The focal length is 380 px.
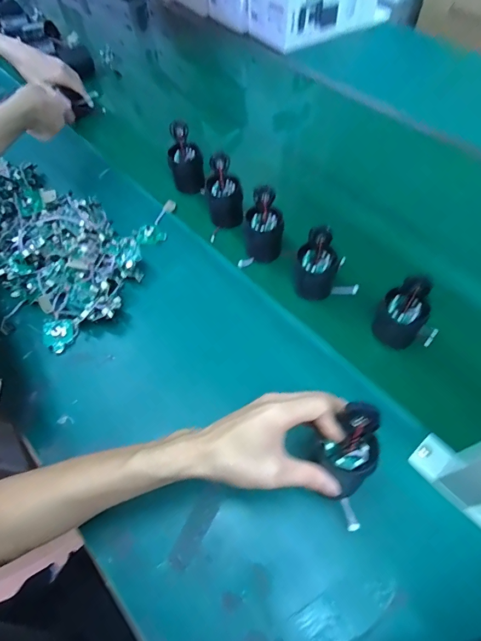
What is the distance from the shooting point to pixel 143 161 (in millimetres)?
1436

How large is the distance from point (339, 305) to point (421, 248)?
1.145ft

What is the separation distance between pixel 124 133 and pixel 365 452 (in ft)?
4.659

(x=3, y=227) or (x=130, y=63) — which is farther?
(x=130, y=63)

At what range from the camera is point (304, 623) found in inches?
13.54

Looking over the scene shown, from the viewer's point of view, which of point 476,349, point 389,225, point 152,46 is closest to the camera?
point 476,349

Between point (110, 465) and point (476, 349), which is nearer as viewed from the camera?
point (110, 465)

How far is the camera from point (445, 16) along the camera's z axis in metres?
1.256

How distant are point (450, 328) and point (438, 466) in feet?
1.453

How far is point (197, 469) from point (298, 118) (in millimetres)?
1109

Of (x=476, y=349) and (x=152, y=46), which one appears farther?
(x=152, y=46)

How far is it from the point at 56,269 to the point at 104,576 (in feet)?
1.227

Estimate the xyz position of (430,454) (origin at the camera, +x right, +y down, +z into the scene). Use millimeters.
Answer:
(206, 145, 411)

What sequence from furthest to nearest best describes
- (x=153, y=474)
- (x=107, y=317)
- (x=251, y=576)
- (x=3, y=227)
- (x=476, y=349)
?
(x=476, y=349) → (x=3, y=227) → (x=107, y=317) → (x=251, y=576) → (x=153, y=474)

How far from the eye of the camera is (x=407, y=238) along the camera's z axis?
79.8cm

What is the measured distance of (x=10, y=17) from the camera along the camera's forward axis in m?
0.950

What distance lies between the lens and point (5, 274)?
54.3 cm

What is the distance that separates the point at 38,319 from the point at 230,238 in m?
0.306

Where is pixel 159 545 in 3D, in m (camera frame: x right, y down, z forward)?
(-0.082, 0.229, 0.386)

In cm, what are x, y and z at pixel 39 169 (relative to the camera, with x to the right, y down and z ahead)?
(-36.1, -27.1, 68.4)

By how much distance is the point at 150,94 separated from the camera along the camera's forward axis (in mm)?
1290

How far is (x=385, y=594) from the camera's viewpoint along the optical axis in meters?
0.355

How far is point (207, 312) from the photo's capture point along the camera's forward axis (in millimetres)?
566
